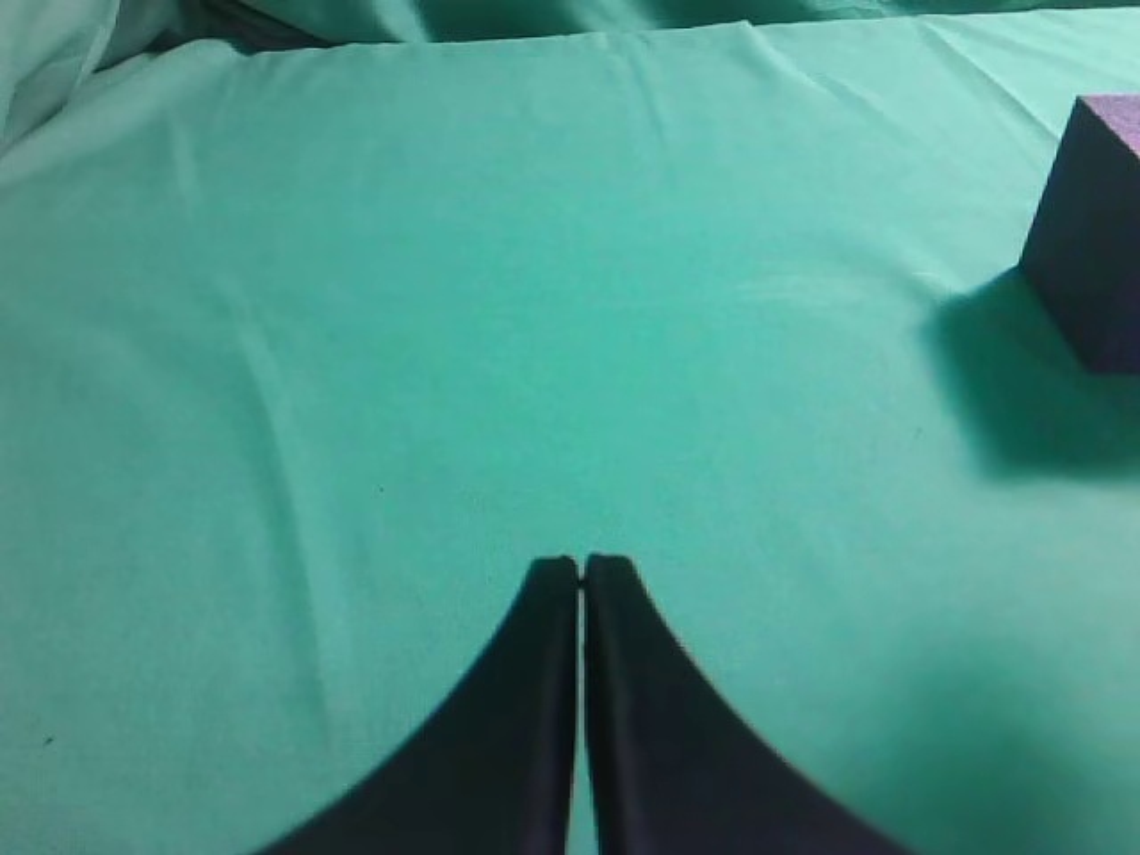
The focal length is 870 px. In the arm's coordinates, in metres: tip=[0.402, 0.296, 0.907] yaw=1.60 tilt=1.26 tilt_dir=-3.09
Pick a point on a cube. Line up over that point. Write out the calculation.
Cube: at (1091, 234)
Spot straight below the gripper: below the picture
Offset right in the picture ≈ 0.187 m
Offset up in the picture ≈ 0.225 m
Picture right, in the arm's axes = (cos(yaw), sin(yaw)) = (cos(1.60), sin(1.60)) = (-0.029, 1.000)
Picture up, in the arm's axes = (-sin(yaw), cos(yaw)) = (-1.000, -0.029)
Move = offset right × picture right + offset up × picture up = 0.187 × (-0.029, 1.000) + 0.225 × (-1.000, -0.029) = (-0.230, 0.180) m
New position = tip + move = (0.402, 0.296) + (-0.230, 0.180) = (0.172, 0.476) m
Length of the move = √((-0.230)² + 0.180²) = 0.292 m
Lined up before moving (within 0.02 m)? 0.292 ≥ 0.02, so no
